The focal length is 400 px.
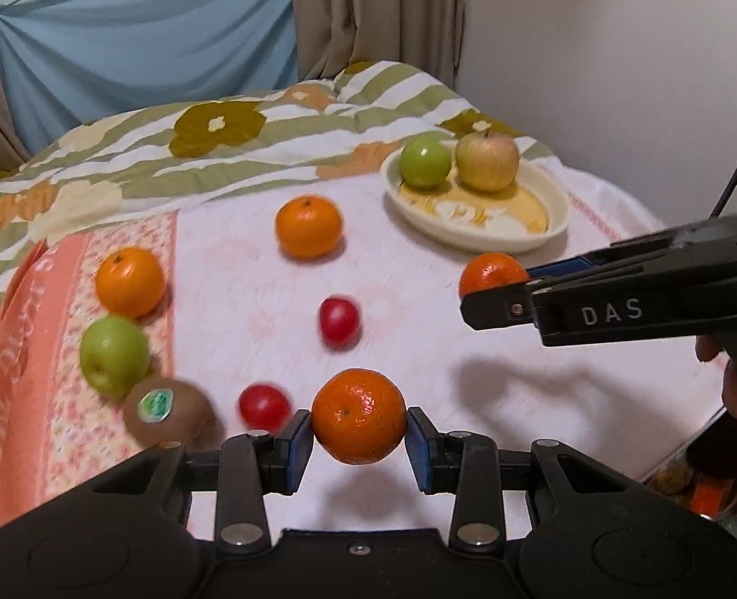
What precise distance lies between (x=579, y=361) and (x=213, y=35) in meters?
1.55

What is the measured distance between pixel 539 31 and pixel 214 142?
1023 millimetres

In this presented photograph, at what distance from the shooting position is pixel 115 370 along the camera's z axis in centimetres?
21.4

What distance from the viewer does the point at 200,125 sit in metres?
0.92

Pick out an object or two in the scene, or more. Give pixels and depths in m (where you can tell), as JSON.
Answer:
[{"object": "yellowish apple", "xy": [488, 162], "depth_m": 0.386}, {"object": "mandarin", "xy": [359, 416], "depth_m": 0.132}, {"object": "duck-print dish", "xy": [555, 224]}, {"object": "kiwi", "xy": [169, 417], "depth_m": 0.193}, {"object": "green apple", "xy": [424, 164], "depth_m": 0.395}]

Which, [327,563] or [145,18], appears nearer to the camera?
[327,563]

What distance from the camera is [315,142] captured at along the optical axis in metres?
0.86

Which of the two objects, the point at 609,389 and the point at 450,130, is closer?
the point at 609,389

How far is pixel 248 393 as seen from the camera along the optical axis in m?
0.22

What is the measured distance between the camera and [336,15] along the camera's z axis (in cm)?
105.7

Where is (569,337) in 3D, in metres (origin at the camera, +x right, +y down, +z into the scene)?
(0.065, 0.011, 0.117)

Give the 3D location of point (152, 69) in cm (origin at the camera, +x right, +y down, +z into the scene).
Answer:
(-78.8, -87.4, 115.6)

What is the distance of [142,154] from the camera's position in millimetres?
861

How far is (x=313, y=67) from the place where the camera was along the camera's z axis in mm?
1260

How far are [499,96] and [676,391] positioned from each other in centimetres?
132.5

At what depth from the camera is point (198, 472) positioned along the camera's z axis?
0.09 meters

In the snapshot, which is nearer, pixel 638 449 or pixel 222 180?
pixel 638 449

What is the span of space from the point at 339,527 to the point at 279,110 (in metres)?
0.95
